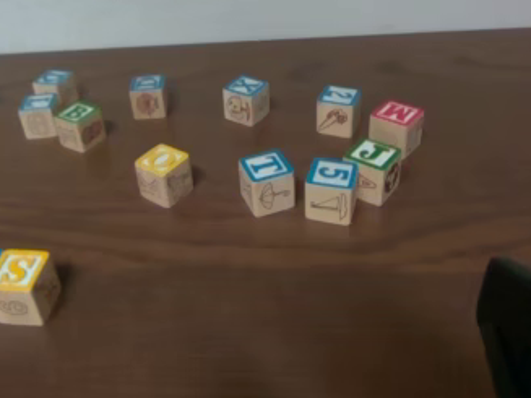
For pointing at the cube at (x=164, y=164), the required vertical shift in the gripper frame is down.
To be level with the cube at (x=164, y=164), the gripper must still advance 10.1 inches.
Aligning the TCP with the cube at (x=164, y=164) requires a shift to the left.
